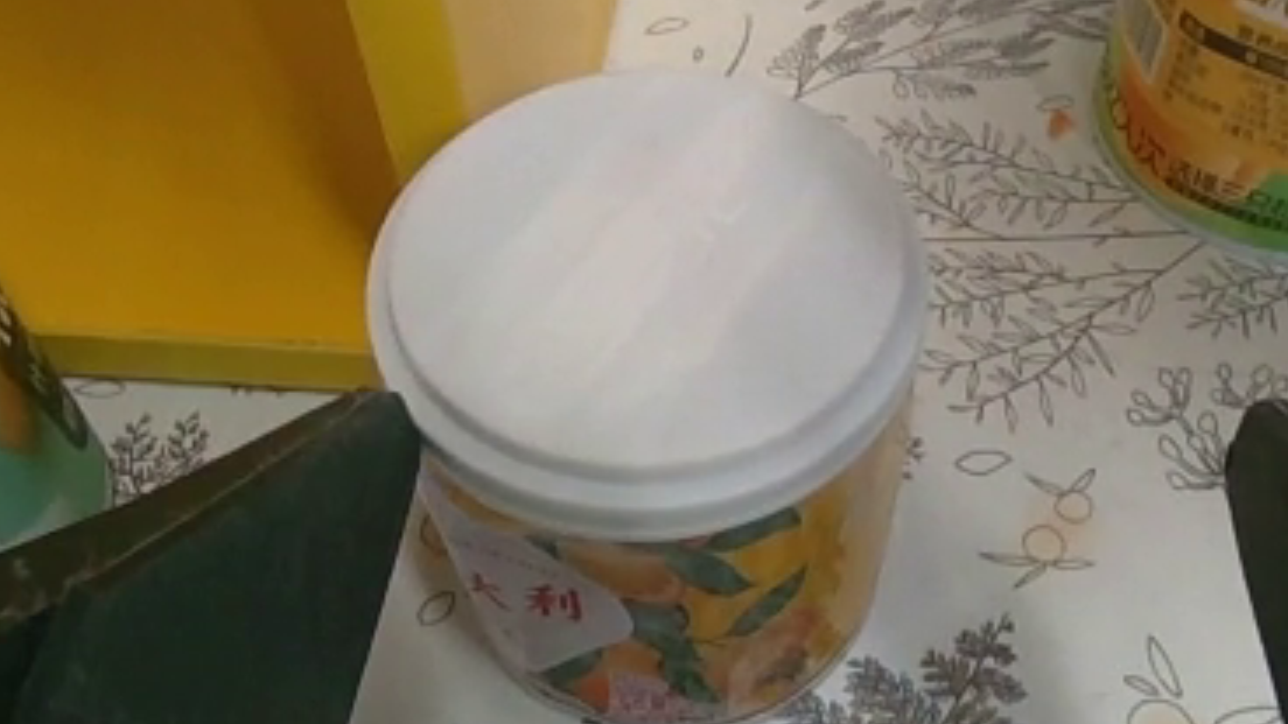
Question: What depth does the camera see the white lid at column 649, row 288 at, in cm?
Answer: Approximately 15.6cm.

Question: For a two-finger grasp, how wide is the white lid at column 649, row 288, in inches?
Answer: Best guess: 2.5in.

